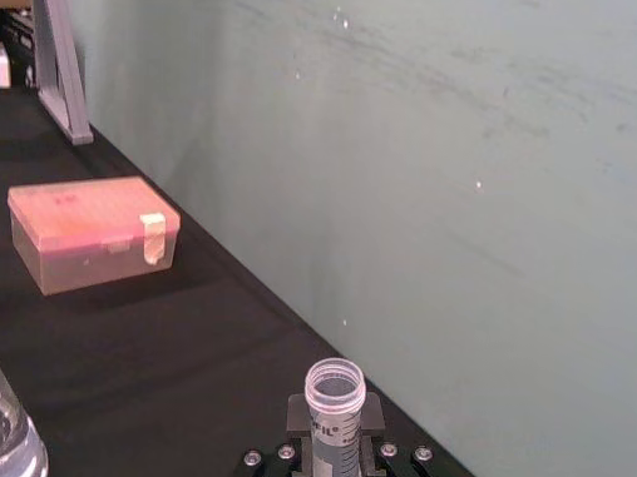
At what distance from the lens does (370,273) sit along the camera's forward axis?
847 millimetres

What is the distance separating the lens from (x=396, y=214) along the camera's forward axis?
78.3cm

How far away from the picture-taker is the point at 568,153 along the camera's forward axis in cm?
58.8

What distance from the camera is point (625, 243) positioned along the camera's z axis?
56.3 centimetres

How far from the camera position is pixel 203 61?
106.0cm

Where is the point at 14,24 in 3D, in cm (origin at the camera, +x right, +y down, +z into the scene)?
(-93.6, -66.1, 149.0)

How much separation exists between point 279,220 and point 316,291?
6.30 inches

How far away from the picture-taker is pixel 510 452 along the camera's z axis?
72.7cm

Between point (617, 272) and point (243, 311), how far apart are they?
0.439 metres

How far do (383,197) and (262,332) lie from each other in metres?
0.438

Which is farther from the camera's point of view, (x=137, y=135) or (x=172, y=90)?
(x=137, y=135)

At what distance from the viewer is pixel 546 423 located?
0.677 meters

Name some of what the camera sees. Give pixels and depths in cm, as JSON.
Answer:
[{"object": "tube", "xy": [335, 411], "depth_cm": 14.2}]

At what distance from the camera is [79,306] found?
383mm

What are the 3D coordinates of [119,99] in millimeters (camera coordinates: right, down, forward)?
(-563, -394, 1383)

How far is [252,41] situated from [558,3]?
55.8 centimetres

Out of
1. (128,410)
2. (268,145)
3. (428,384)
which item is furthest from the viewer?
(268,145)

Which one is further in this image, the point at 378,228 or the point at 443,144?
the point at 378,228
